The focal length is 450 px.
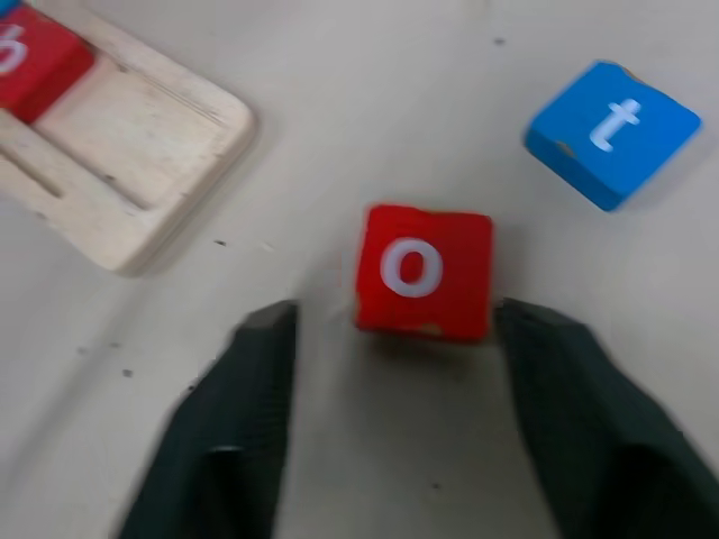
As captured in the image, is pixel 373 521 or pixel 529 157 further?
pixel 529 157

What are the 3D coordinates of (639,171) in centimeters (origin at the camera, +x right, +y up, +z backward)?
(7.3, 2.6, -11.2)

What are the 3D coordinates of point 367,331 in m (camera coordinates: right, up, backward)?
(0.004, -0.017, -0.121)

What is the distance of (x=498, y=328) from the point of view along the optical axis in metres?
0.118

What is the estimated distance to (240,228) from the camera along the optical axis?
5.23 inches

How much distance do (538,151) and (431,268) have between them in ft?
0.159

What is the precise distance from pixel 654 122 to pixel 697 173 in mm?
23

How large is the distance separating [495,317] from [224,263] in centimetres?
7.9

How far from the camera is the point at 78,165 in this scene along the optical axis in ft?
0.449

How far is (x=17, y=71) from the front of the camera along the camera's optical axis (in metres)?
0.144

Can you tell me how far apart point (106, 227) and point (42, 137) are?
44 mm

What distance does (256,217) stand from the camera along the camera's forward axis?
0.133 metres

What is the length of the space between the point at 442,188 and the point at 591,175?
0.039m

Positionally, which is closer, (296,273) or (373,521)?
(373,521)

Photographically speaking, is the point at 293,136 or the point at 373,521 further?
the point at 293,136

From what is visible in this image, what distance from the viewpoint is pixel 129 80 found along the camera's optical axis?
151 millimetres

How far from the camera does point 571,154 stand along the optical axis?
11.6 centimetres

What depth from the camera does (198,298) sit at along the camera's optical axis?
12.7 cm

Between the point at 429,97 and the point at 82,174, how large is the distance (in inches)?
4.36

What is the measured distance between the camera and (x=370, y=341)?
4.72 inches

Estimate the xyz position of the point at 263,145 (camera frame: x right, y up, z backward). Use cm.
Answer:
(-2.9, 4.0, -14.1)
